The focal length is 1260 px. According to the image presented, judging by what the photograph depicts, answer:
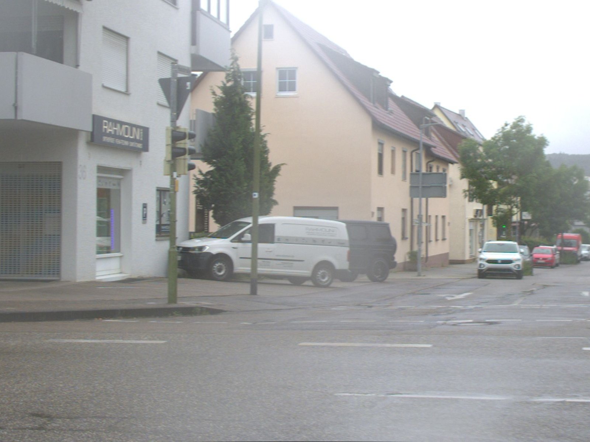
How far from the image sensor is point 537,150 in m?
60.8

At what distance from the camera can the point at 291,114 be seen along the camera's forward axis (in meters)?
52.7

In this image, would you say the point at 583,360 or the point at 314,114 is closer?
the point at 583,360

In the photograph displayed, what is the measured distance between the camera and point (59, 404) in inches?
379

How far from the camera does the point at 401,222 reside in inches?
2221

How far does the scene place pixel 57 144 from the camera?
1054 inches

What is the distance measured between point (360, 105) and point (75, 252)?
26.8m

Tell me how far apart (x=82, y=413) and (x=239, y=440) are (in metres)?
1.66

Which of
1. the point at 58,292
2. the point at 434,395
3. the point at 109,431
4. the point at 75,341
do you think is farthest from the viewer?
the point at 58,292

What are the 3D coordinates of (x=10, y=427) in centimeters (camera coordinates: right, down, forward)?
(-196, 142, 872)

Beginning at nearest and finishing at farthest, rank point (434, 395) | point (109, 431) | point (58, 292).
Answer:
point (109, 431) < point (434, 395) < point (58, 292)

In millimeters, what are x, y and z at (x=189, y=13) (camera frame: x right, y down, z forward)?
(-2848, -5560, 34047)

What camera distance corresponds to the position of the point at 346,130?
52128 millimetres

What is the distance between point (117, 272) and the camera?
2923cm

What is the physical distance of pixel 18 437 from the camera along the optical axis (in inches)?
331

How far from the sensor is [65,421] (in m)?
8.97

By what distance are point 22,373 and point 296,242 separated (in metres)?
21.8

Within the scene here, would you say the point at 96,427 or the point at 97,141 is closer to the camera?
the point at 96,427

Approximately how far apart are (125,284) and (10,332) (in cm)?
1025

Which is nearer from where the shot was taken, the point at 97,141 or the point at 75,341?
the point at 75,341

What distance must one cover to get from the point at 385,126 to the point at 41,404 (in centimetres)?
4341

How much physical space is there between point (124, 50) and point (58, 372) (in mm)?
18391

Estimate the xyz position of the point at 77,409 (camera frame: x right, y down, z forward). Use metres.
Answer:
(-1.64, 1.41, 9.53)
